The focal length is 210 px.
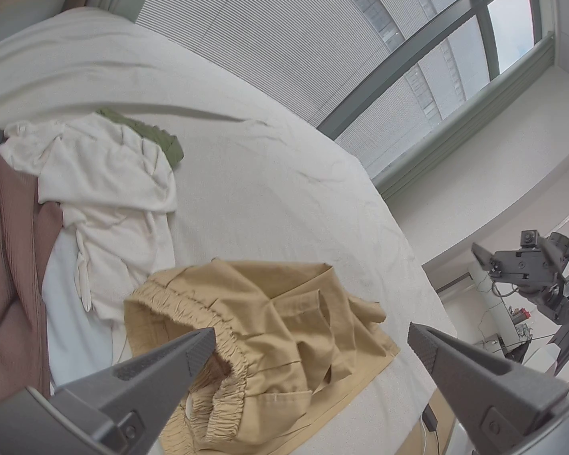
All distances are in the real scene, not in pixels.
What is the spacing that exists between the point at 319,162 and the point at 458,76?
156.5cm

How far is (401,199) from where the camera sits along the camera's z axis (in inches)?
76.18

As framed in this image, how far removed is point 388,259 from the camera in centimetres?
71.4

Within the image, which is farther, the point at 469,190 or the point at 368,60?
the point at 469,190

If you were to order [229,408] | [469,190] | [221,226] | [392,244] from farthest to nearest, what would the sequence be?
[469,190], [392,244], [221,226], [229,408]

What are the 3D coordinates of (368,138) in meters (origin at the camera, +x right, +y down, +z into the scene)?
(0.655, -0.713, 1.480)

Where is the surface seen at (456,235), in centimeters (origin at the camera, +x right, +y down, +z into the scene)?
(158.7, 7.5, 152.7)

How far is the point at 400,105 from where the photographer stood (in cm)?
126.3

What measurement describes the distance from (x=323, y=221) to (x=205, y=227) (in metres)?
0.334

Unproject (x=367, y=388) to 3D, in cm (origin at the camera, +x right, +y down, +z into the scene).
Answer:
(14.4, 29.9, 30.1)

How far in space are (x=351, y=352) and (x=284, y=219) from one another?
0.291 metres

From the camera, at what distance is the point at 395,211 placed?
1.967 m

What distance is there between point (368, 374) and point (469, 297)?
253.3 centimetres

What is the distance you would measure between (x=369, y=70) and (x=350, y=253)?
1352 mm

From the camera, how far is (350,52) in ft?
3.326

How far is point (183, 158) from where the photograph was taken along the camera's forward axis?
14.04 inches

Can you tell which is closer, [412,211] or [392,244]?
[392,244]

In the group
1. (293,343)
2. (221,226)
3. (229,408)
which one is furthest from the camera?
(221,226)

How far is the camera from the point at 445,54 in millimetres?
927

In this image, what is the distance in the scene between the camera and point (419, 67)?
3.349ft

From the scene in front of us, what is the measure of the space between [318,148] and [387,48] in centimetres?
96.1

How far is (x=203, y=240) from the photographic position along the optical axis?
0.971ft
